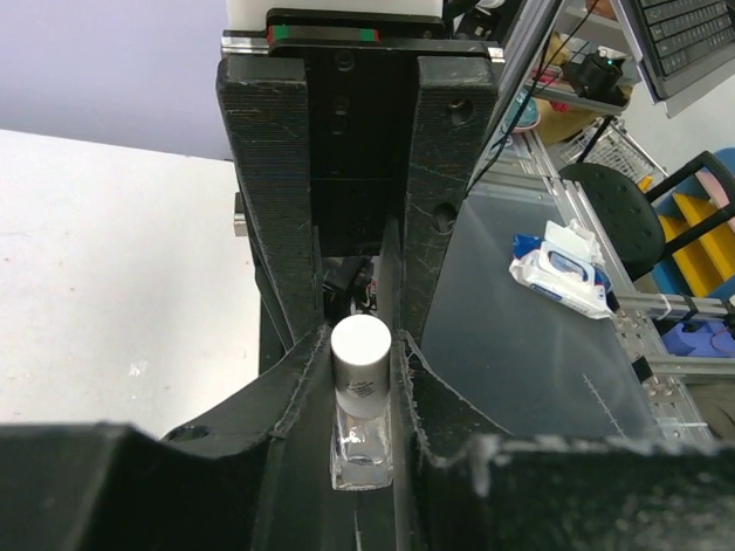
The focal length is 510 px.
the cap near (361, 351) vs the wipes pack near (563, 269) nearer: the cap
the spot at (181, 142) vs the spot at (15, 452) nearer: the spot at (15, 452)
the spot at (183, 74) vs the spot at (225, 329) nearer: the spot at (225, 329)
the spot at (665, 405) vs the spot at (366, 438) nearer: the spot at (366, 438)
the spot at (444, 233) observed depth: 15.5 centimeters
